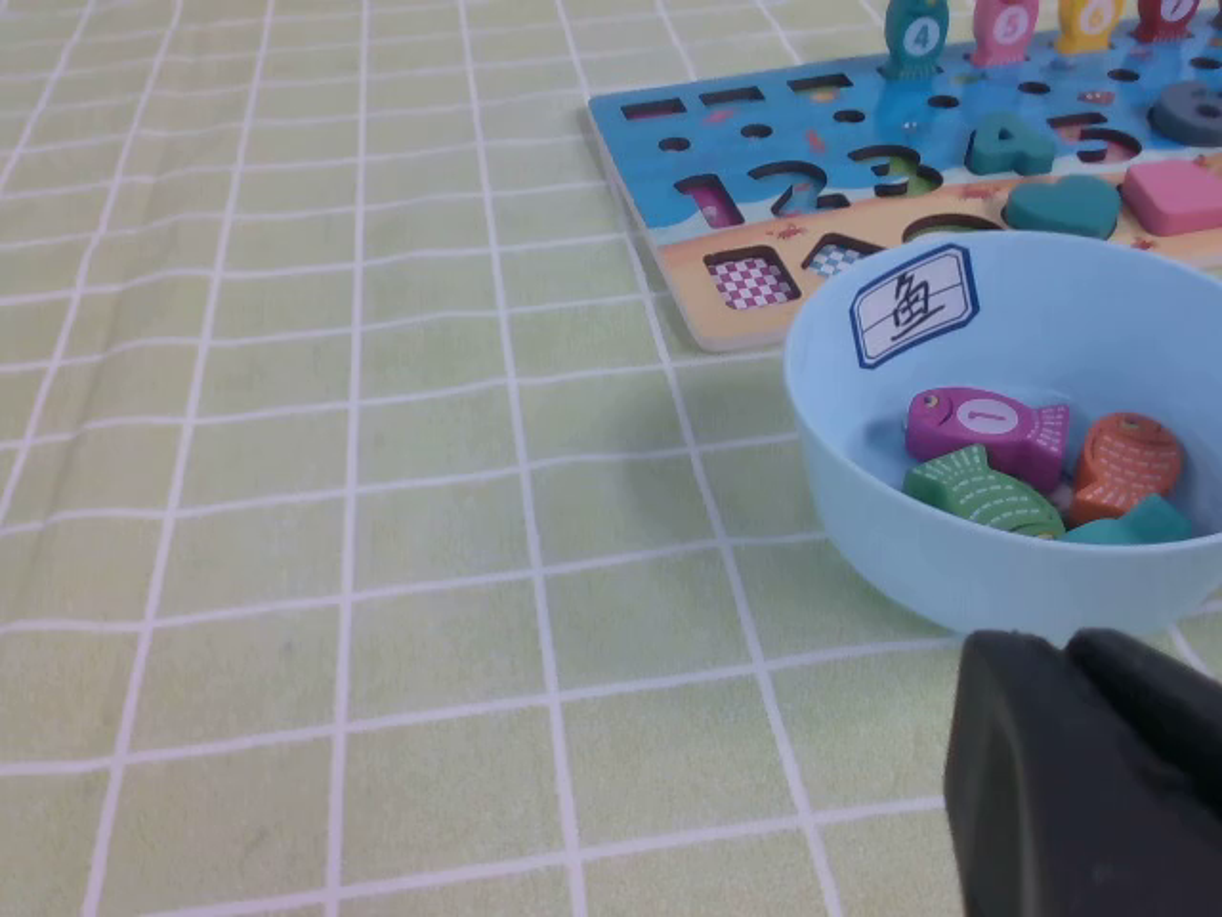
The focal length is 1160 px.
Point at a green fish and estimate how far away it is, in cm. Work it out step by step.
Pixel: (957, 482)
Edges: (925, 463), (1060, 517)
Size in the image = sqrt((1060 - 925)^2 + (517 - 463)^2) = 145 px
Physical size ≈ 3.4 cm
Distance = focal length * physical size / size in the image = 1160 * 3.4 / 145 = 27.2 cm
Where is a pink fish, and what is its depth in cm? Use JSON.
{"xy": [1020, 438], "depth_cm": 29.7}
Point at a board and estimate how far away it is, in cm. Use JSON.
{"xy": [766, 180], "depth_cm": 43.0}
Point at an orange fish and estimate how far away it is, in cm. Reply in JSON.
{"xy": [1131, 459], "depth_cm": 28.9}
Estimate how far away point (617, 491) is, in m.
0.31
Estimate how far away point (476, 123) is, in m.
0.48
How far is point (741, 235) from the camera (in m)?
0.40
